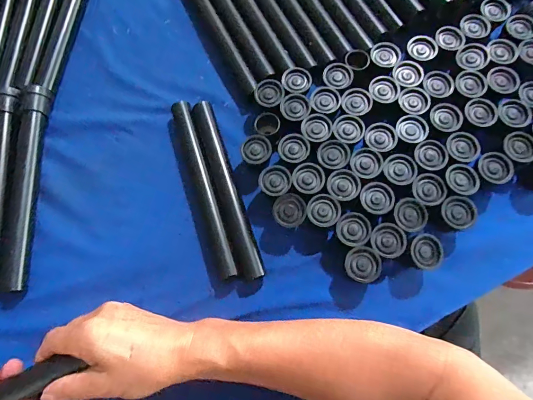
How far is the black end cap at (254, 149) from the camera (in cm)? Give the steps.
Opposite edges: (240, 150), (272, 150)
Actual size ≈ 3.7 cm
Apparent size = 272 - 240 = 32 px
Focal length ≈ 330 px
Distance = focal length * actual size / apparent size = 330 * 3.7 / 32 = 38.2 cm
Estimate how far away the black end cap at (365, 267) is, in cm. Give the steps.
Opposite edges: (344, 264), (381, 264)
Actual size ≈ 3.9 cm
Apparent size = 381 - 344 = 37 px
Distance = focal length * actual size / apparent size = 330 * 3.9 / 37 = 34.8 cm
